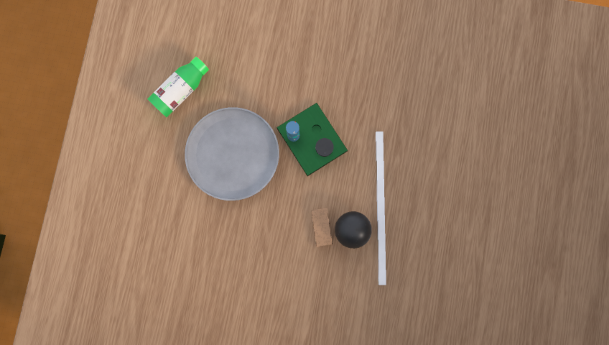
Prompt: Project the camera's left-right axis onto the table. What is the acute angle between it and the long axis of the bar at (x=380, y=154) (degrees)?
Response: 90

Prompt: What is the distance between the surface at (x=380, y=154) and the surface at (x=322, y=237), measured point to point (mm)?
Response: 166

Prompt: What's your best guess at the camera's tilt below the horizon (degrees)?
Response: 83

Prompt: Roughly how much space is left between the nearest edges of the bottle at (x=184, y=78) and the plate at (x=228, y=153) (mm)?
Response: 42

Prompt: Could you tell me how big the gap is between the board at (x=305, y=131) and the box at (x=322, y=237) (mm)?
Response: 56

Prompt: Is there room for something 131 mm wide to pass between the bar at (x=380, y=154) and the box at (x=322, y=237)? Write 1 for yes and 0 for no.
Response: 0

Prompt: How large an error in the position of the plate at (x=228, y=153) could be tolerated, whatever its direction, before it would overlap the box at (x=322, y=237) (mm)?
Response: 82

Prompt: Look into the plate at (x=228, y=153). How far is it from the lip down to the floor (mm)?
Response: 11

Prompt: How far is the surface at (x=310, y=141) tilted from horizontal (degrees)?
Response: 0

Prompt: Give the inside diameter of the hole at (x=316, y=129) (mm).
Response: 16

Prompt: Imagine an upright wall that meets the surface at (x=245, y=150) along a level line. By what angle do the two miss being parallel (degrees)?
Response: 90

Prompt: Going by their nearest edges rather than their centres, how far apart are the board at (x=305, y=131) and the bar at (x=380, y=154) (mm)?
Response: 47

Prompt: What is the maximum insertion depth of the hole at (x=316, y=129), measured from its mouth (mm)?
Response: 7

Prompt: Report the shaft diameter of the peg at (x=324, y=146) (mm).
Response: 30

